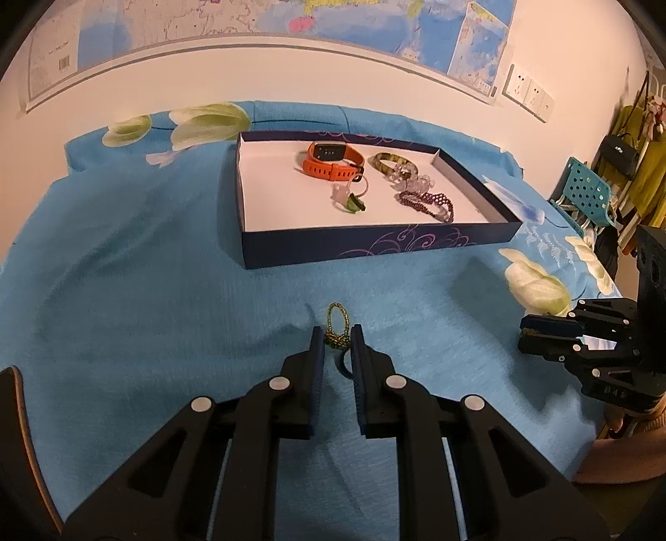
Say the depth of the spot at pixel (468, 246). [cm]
23.0 centimeters or so.
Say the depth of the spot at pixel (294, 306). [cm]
15.0 centimeters or so.
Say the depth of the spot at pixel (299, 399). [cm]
7.5 centimeters or so.
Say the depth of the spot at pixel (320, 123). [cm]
34.4 centimeters or so.
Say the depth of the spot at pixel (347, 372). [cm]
12.9 centimeters or so.
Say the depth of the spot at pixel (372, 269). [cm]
18.5 centimeters or so.
